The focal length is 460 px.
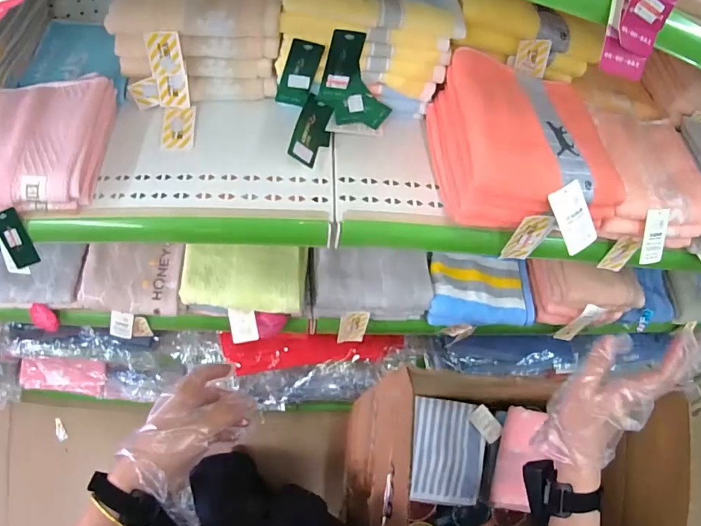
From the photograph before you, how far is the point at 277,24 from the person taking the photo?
1.377 ft

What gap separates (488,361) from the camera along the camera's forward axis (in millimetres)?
995

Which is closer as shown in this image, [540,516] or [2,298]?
[540,516]

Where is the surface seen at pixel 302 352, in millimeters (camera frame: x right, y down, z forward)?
(-97, 181, 917)

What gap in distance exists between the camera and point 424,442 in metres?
0.834

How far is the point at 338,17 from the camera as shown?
410 mm

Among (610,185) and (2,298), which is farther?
(2,298)

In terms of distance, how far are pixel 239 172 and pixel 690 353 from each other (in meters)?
0.483

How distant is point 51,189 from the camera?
0.393m

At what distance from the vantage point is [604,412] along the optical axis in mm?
345

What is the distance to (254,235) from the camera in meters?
0.475

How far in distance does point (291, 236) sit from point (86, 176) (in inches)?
9.15

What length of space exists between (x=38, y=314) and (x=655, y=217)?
922 millimetres

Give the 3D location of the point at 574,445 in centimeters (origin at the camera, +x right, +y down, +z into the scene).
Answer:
(20.4, 16.3, 36.0)

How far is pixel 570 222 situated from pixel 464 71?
0.606 feet

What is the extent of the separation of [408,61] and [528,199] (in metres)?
0.195

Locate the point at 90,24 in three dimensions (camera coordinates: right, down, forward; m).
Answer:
(-0.378, -0.358, 0.534)

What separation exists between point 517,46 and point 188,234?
41.2 cm

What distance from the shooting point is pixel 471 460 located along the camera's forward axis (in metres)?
0.777

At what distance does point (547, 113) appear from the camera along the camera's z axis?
0.456 meters
